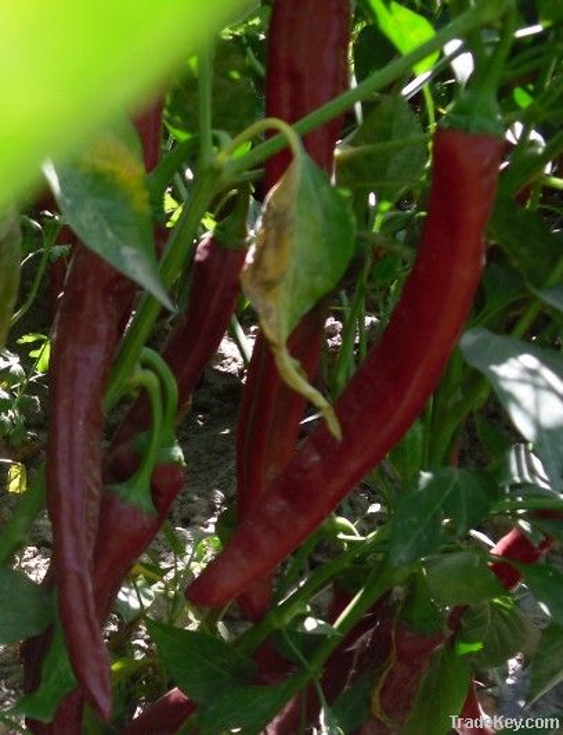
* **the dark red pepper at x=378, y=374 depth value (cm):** 53.2
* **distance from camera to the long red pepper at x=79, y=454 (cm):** 53.1
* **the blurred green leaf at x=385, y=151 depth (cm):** 55.3
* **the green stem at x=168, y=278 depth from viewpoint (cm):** 50.7
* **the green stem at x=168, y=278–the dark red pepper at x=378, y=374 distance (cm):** 7.9
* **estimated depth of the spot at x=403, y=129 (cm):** 56.0
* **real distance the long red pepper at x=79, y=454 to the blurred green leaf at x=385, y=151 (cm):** 14.8
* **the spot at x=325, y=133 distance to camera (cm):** 53.7
